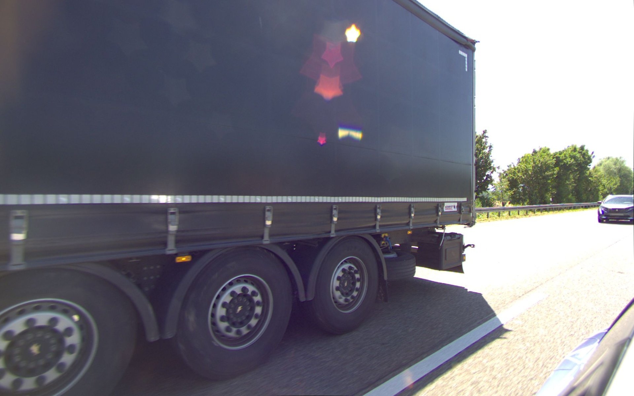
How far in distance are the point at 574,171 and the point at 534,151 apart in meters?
11.9

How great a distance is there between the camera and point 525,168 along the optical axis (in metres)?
40.2

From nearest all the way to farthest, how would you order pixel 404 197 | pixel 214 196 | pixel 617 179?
pixel 214 196 → pixel 404 197 → pixel 617 179

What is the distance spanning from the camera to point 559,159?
130ft

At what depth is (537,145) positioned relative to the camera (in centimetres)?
4411

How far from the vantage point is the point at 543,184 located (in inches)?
1606

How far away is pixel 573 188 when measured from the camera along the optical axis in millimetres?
48693

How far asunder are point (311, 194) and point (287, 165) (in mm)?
343

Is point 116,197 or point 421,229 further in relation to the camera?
point 421,229

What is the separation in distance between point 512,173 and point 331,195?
44732 millimetres

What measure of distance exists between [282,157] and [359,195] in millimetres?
980

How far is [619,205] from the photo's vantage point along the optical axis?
18.6 m

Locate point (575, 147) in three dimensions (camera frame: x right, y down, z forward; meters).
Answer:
(41.88, -7.25, 52.30)

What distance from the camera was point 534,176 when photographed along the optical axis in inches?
1568

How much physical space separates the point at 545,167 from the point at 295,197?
4707 centimetres

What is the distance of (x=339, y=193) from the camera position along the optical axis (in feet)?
10.7

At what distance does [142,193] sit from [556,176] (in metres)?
50.8

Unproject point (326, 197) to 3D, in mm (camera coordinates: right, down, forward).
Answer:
(133, 29, 3088)

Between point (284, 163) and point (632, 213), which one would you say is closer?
point (284, 163)

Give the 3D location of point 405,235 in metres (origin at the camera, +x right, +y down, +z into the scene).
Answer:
(1.45, 0.61, 5.09)

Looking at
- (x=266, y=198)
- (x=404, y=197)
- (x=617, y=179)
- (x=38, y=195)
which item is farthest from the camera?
(x=617, y=179)

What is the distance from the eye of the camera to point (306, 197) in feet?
9.59

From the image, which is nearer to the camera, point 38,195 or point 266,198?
point 38,195
